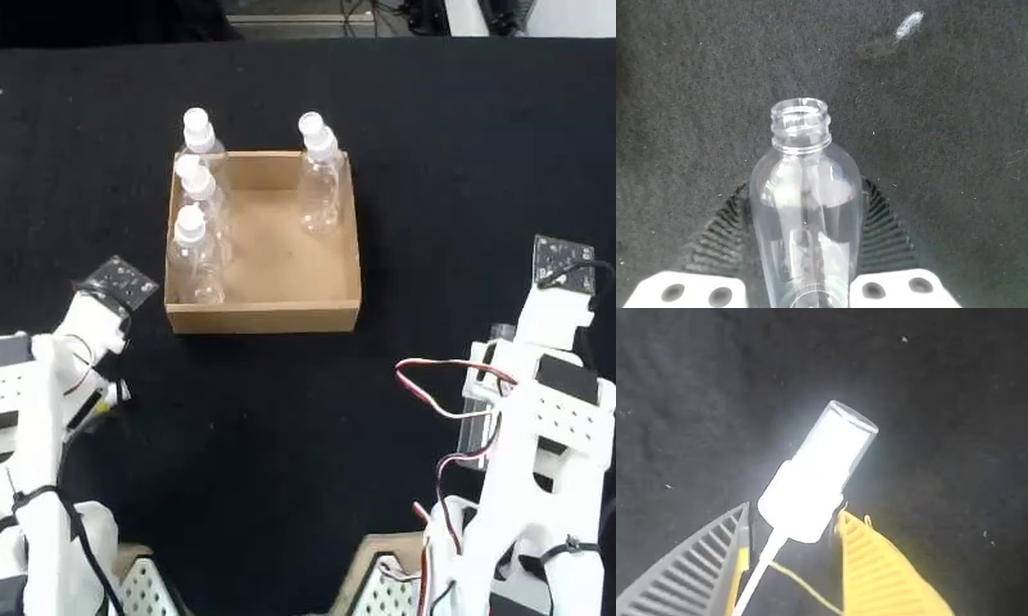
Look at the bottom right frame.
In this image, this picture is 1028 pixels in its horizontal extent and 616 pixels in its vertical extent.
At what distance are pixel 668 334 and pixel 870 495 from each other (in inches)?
3.50

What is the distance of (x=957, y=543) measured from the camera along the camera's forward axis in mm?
151

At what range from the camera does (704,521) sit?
0.513 feet

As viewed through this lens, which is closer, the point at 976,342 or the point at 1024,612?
the point at 976,342

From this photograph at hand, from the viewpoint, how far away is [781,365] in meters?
0.135

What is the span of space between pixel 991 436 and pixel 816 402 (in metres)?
0.058

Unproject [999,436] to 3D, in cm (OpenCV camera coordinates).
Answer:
(5.8, -0.9, 13.8)

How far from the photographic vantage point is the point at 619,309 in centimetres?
13.3

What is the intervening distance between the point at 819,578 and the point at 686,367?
0.304 ft

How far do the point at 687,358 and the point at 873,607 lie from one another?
99 millimetres

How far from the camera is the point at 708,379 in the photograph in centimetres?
13.8

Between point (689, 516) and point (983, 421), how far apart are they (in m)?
0.111

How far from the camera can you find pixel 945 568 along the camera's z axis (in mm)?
155

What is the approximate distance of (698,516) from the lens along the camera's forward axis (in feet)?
0.511

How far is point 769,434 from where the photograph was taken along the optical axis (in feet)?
0.470

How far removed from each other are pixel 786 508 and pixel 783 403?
41 millimetres

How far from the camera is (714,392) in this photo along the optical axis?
14.0cm

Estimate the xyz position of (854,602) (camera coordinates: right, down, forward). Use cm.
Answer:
(0.7, 3.1, 9.1)

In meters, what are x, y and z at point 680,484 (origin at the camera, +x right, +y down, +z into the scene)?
(-0.054, 0.009, 0.152)

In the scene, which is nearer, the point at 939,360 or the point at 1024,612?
the point at 939,360
